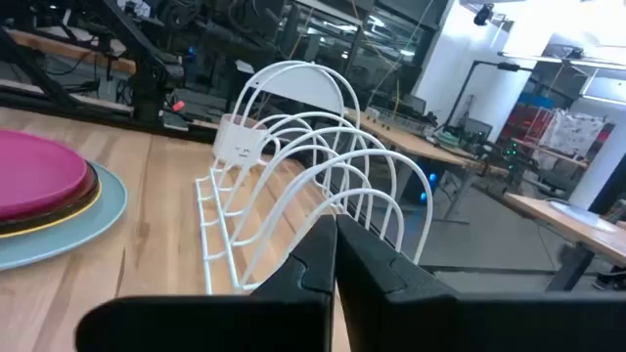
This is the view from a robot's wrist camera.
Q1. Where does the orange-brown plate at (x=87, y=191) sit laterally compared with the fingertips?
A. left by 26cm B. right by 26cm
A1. A.

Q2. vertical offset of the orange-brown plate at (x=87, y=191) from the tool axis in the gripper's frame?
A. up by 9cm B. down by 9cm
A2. B.

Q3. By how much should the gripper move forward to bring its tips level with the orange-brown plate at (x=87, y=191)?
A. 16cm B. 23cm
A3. B.

